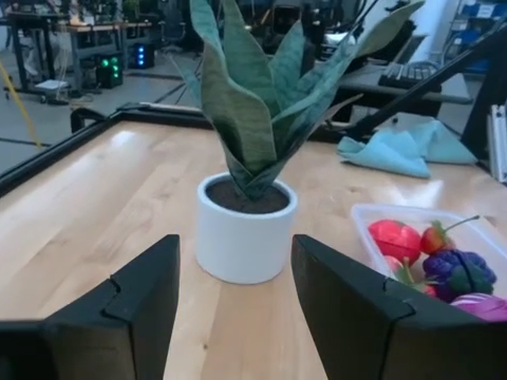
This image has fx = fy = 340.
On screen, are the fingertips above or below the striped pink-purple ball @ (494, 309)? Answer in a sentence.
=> In the camera image, the fingertips are above the striped pink-purple ball @ (494, 309).
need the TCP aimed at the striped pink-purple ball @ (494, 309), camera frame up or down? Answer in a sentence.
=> That's a move down.
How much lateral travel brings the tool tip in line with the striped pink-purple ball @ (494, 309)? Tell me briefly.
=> From here, 19.9 centimeters to the right.
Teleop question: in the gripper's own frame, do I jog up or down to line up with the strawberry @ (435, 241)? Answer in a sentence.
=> The gripper should go down.
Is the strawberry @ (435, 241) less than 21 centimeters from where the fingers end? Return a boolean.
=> false
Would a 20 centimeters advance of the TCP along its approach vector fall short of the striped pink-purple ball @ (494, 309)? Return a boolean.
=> false
